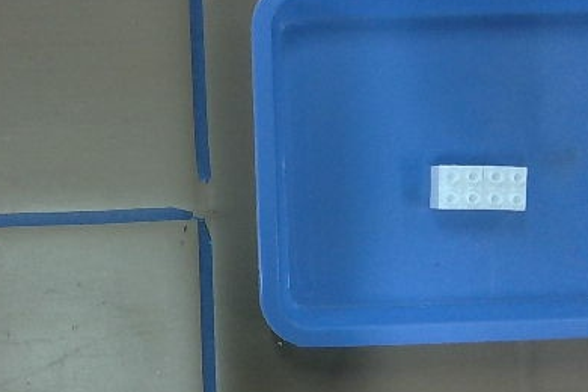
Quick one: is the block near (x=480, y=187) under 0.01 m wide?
Nope.
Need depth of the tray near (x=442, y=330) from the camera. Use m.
0.503 m.
